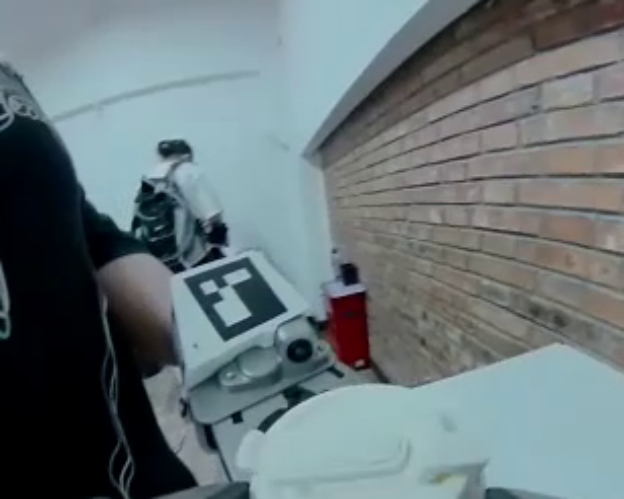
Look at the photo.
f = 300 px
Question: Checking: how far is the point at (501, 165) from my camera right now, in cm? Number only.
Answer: 59.4

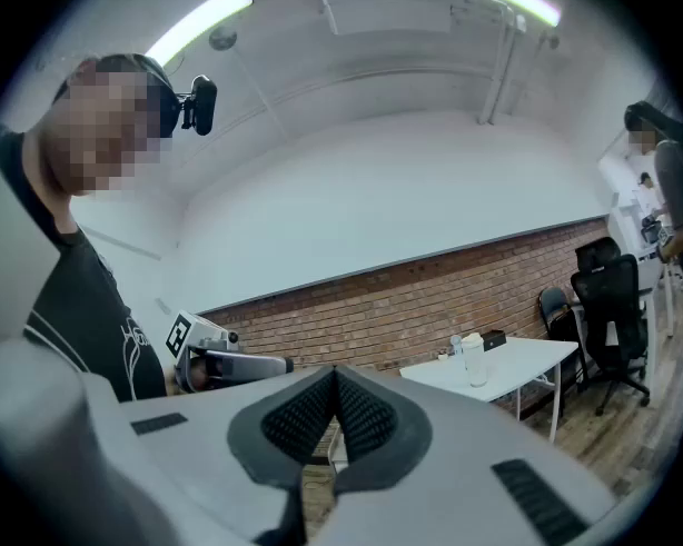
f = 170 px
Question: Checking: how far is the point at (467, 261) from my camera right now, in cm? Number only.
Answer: 105.5

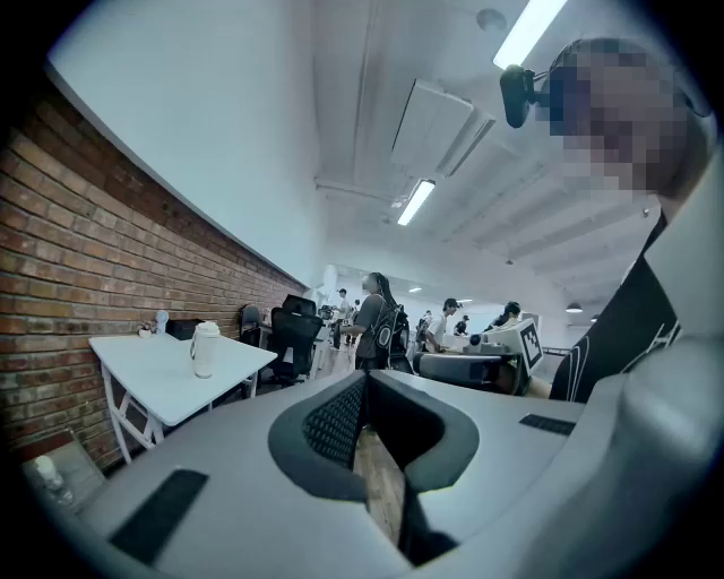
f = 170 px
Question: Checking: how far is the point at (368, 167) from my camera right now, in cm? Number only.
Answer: 223.9

